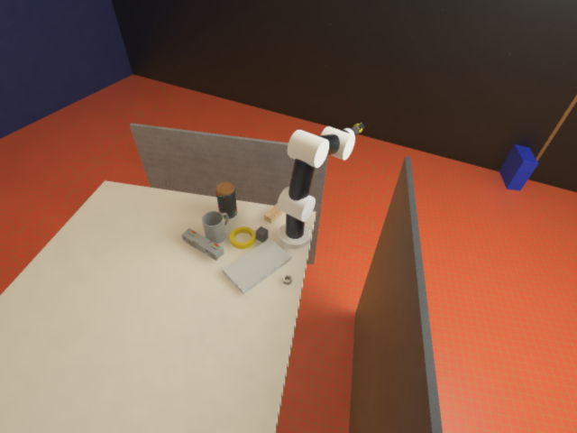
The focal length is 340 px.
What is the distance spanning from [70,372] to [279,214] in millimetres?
918

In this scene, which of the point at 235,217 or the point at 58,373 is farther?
the point at 235,217

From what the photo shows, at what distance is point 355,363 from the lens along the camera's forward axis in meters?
1.772

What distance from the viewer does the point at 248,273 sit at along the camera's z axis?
128.5cm

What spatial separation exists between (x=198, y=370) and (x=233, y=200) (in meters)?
0.672

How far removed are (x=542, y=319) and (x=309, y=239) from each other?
171.5 cm

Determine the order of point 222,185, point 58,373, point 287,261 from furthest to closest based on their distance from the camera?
point 222,185 → point 287,261 → point 58,373

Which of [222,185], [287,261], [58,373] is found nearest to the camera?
[58,373]

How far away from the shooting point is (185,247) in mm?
1394

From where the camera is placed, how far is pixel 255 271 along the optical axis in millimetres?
1292

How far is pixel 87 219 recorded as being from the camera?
4.890 ft

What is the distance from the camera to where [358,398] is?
1.528m

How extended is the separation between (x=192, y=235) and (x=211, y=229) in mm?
99

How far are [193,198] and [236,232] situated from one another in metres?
0.318

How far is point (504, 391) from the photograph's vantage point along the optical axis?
1806 mm

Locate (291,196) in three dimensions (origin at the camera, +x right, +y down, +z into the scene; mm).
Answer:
(12, -75, 1263)

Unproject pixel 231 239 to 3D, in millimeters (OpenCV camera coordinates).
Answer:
(-234, 94, 1399)

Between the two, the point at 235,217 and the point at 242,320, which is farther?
the point at 235,217

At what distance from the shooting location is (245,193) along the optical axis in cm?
201.9

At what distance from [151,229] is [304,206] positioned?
679mm

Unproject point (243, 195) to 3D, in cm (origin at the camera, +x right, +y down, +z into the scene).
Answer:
(-26.4, -12.5, 203.1)

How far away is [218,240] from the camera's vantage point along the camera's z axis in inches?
55.12
